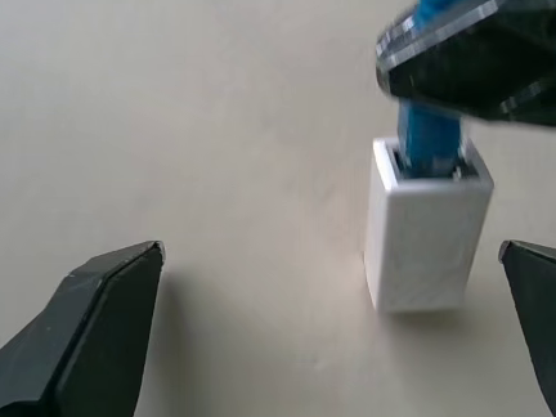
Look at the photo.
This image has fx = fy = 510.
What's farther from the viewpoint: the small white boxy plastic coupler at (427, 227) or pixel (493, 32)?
The small white boxy plastic coupler at (427, 227), it's more distant.
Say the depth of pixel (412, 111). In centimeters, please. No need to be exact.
Roughly 8 centimeters from the viewpoint.
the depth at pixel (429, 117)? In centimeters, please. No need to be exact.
8 centimeters.
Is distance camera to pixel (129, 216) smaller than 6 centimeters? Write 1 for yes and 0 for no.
0
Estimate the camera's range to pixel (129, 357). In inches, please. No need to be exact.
It's roughly 3 inches from the lens.
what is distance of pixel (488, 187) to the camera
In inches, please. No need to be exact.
Close to 3 inches.
